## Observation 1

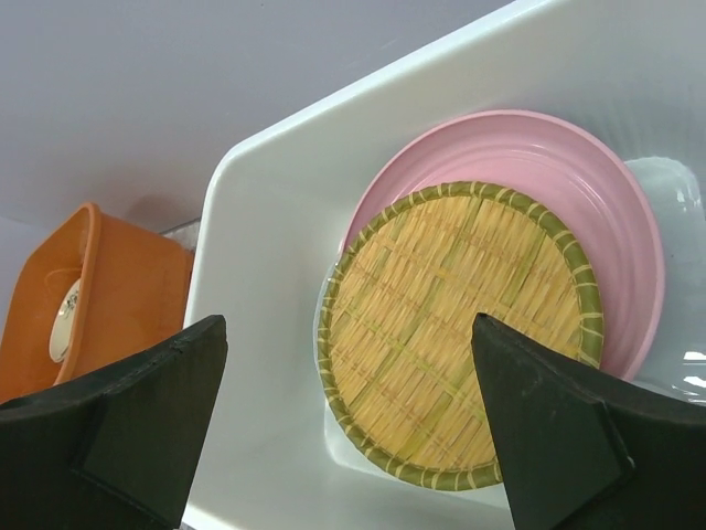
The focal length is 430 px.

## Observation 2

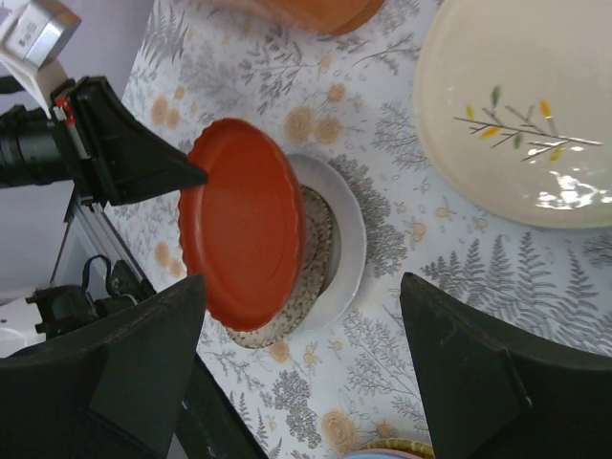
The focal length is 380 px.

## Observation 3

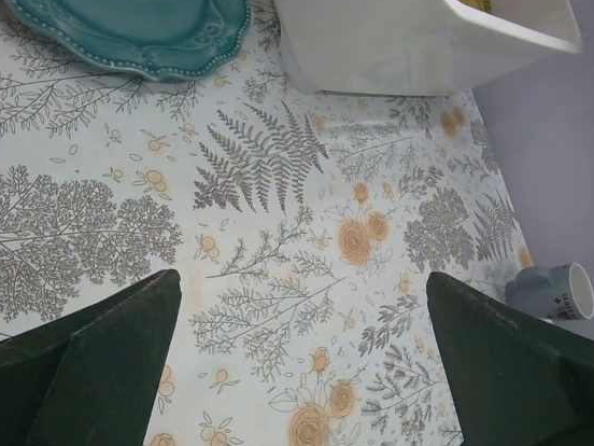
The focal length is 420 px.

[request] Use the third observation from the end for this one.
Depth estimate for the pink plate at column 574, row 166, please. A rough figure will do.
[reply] ~22 cm.
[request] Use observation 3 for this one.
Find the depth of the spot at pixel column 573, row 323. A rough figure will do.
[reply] ~67 cm.
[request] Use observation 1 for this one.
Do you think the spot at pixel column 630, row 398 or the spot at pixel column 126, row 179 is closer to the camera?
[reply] The spot at pixel column 630, row 398.
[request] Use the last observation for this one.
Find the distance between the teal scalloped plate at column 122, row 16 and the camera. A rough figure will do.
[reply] ~30 cm.
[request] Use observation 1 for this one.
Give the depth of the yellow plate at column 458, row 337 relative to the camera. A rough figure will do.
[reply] ~26 cm.
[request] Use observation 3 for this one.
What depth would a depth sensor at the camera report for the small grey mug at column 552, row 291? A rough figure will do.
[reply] ~50 cm.
